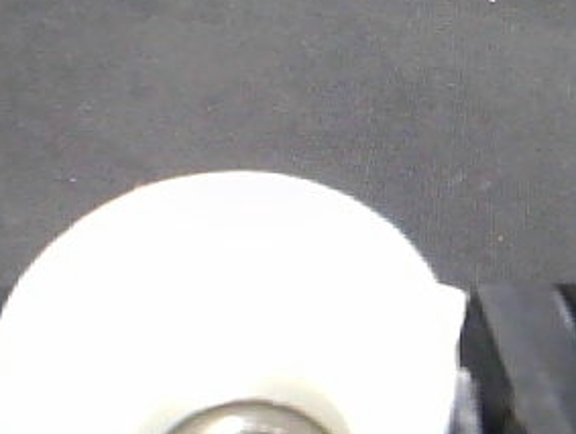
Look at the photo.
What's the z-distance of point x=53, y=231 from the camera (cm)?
Roughly 59.9 cm.

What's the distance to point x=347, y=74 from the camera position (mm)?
Roughly 734 mm.

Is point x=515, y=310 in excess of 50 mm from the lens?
Yep.

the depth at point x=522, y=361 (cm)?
Roughly 9.9 cm.

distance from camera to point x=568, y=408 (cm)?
Roughly 9.4 cm.

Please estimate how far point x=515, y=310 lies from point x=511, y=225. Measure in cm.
Roughly 54.0 cm.

